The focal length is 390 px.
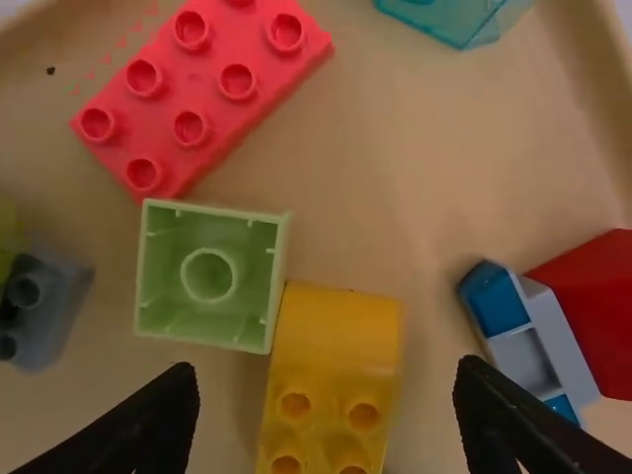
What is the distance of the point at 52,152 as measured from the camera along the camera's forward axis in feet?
0.361

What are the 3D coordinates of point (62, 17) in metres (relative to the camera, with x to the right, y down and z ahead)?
(-0.069, -0.059, 0.100)

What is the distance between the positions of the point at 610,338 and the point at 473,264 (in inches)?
1.41

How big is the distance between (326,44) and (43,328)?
108mm

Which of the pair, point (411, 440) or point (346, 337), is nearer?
point (346, 337)

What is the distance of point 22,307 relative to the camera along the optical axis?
0.336ft

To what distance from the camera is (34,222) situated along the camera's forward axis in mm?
113

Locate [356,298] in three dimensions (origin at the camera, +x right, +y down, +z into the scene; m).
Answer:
(0.009, 0.016, 0.106)

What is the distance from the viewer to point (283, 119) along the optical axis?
0.350 ft

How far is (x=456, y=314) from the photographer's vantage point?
11.2cm

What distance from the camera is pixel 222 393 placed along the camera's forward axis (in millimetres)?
118

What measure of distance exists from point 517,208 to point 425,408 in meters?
0.065

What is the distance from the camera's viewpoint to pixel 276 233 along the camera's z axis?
86mm

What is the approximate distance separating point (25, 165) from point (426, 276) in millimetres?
121

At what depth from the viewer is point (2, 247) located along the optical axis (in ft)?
0.332

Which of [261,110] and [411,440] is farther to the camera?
[411,440]

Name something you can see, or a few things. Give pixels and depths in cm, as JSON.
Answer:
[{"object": "yellow block", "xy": [333, 341], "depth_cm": 9.6}]
